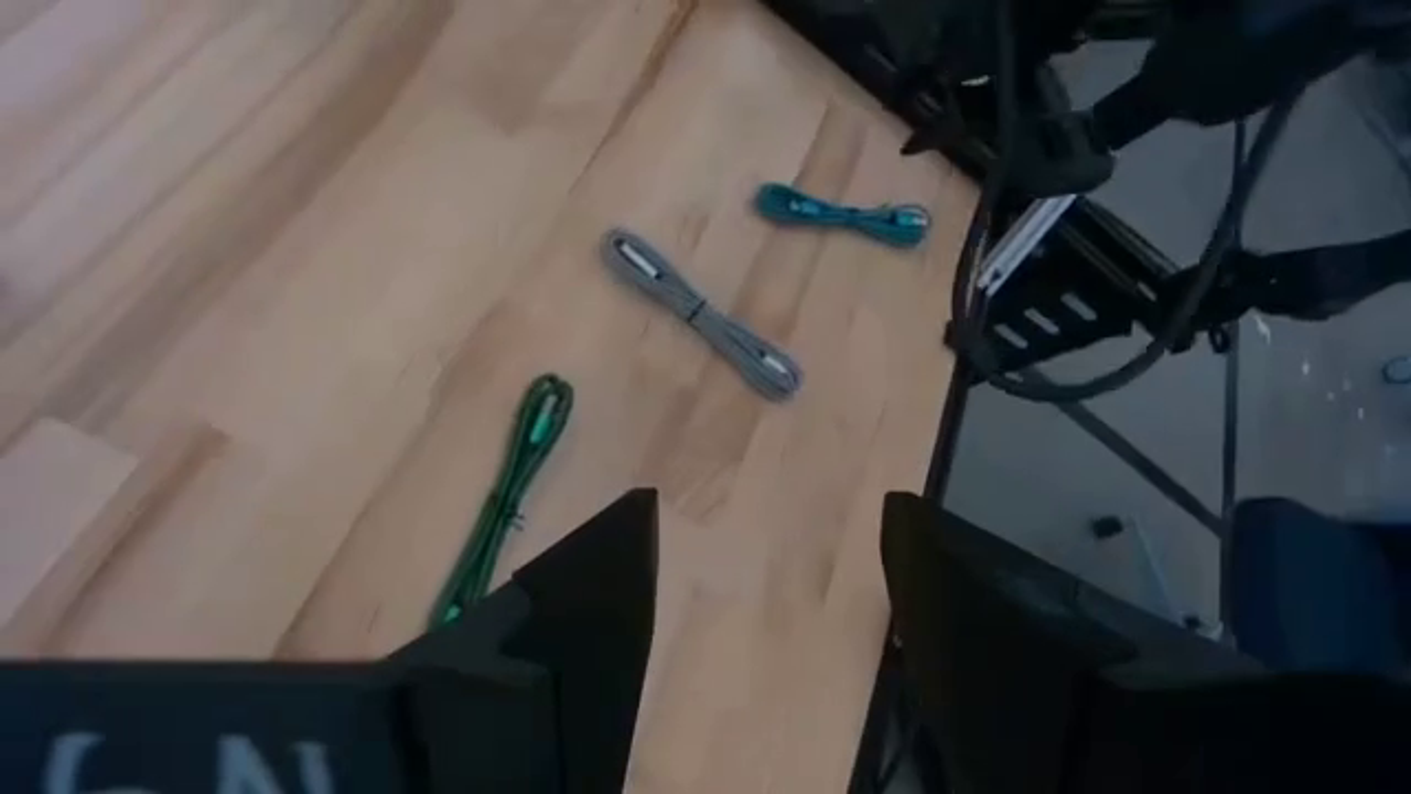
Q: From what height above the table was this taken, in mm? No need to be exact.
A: The camera is at 401 mm.
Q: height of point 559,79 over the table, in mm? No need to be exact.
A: Its height is 0 mm.
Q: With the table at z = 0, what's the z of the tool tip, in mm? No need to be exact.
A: The tips are 309 mm up.
